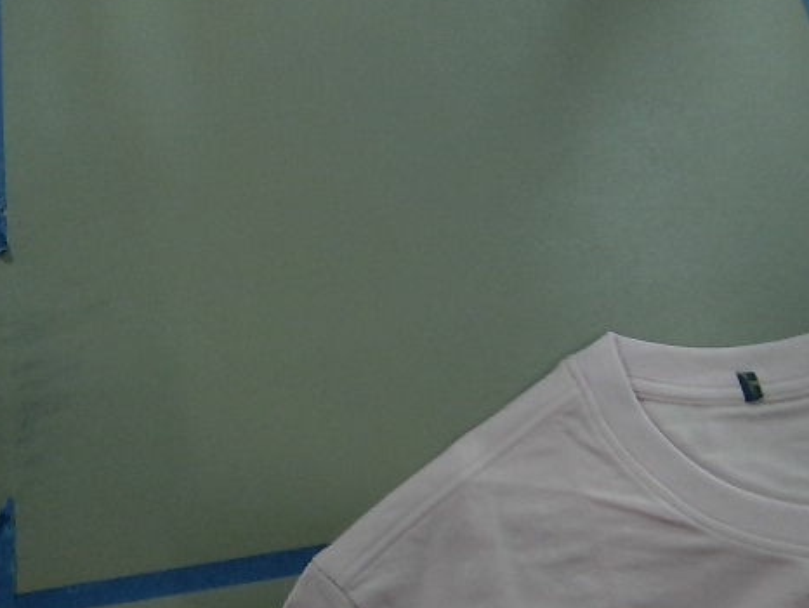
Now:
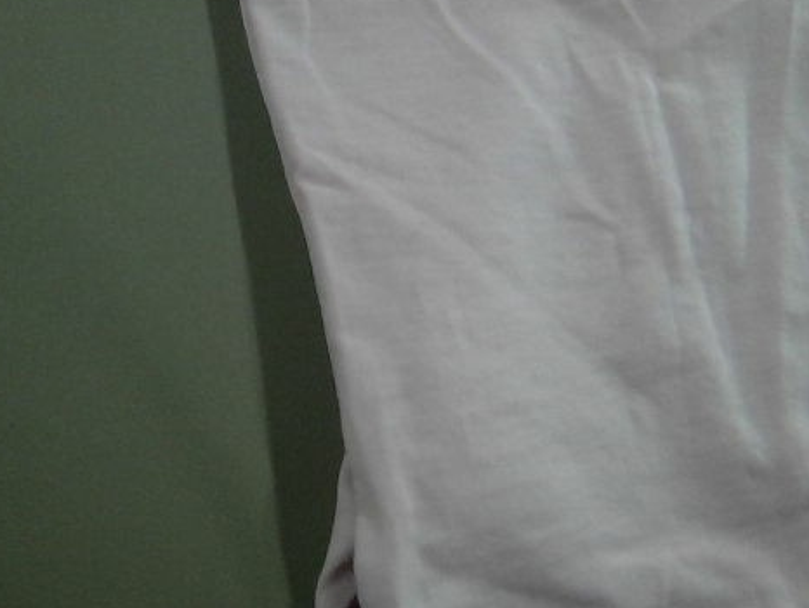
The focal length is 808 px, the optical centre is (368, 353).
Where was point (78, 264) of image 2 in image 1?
out of view
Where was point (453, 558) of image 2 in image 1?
out of view
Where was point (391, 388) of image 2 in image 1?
out of view
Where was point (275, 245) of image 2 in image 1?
out of view
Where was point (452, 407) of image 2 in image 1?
out of view
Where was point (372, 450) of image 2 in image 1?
out of view
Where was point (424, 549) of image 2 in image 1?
out of view
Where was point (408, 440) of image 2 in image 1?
out of view
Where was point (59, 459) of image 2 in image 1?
out of view
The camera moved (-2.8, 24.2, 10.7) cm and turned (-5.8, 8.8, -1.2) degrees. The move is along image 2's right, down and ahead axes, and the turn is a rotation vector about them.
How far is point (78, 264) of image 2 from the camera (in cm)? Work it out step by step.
Same point in image 1: out of view, so can't triangulate
Estimated depth ~ 17.5 cm
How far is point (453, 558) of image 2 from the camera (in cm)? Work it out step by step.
Same point in image 1: out of view, so can't triangulate
Estimated depth ~ 17.0 cm
